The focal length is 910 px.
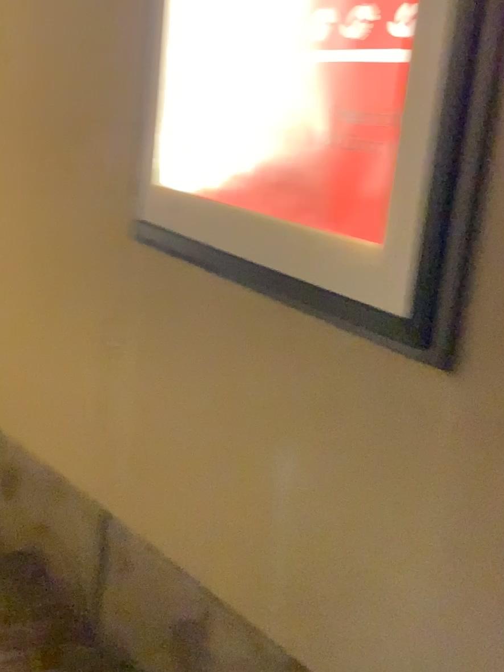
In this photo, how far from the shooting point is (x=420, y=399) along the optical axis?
3.98 feet

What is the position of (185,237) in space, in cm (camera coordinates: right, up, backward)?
(-12, 19, -170)

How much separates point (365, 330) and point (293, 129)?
1.62 feet

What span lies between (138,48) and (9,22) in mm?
1034

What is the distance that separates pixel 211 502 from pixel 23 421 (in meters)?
1.17

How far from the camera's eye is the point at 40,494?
2.60 m

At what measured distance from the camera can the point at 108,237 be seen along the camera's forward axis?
2.14 metres

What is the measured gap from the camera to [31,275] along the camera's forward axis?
8.70 ft

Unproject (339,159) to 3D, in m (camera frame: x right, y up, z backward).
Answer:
(0.14, 0.29, -1.49)

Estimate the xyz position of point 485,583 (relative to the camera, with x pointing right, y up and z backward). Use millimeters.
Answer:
(286, -303, -1130)

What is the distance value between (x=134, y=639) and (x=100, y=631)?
0.26 metres

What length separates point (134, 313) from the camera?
2.01m

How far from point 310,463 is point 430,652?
34cm

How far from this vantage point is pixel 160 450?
6.28 ft

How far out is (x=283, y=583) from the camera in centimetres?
153

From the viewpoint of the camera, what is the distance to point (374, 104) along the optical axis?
139 centimetres

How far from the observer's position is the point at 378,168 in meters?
1.39

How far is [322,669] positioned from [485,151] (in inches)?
33.0
